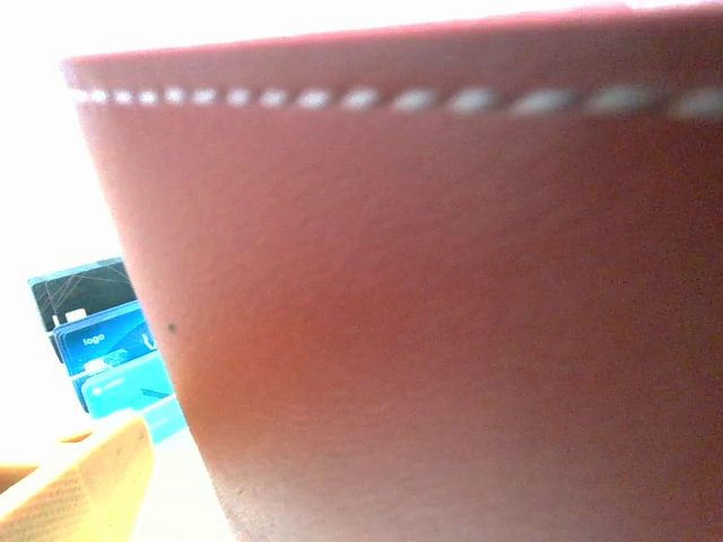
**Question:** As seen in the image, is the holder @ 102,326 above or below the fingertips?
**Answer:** Above.

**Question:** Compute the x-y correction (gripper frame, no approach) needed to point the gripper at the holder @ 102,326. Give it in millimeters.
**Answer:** 167 millimeters left and 86 millimeters down.

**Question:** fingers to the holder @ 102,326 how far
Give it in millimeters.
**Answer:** 252 millimeters.

